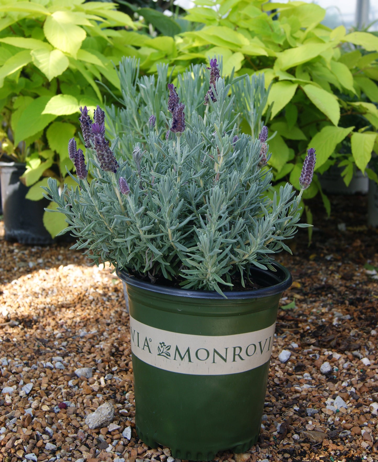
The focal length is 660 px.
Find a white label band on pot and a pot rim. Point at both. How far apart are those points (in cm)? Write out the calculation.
White label band on pot: at (201, 350), depth ~ 70.7 cm
Pot rim: at (214, 294), depth ~ 67.9 cm
Gap in the image plane ~ 6.4 cm
Depth gap = 70.7 - 67.9 = 2.8 cm
Distance = sqrt(gap in the image plane**2 + depth gap**2) = sqrt(6.4**2 + 2.8**2) = 7.0 cm
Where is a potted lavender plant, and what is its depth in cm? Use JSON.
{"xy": [191, 265], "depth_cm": 68.5}
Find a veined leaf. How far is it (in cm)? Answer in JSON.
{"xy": [299, 55], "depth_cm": 107.8}
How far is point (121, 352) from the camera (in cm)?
98.9
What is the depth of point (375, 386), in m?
0.901
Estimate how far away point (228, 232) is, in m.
0.689
